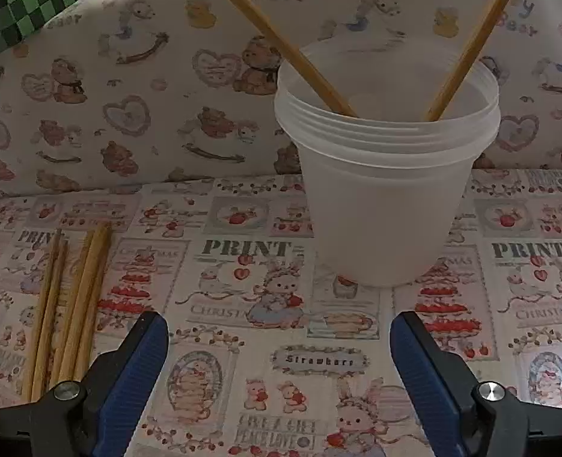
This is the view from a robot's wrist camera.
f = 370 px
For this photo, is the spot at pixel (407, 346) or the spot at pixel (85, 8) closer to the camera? the spot at pixel (407, 346)
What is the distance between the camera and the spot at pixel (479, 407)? 6.7 cm
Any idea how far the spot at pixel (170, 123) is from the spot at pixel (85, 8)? 9.7 cm
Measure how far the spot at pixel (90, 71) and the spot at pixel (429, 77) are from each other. 20.5 cm
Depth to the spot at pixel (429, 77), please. 17.9 cm
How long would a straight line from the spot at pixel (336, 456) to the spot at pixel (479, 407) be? 9.1 cm
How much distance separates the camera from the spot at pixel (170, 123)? 23.1 cm
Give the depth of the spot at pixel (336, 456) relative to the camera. 13.5 cm
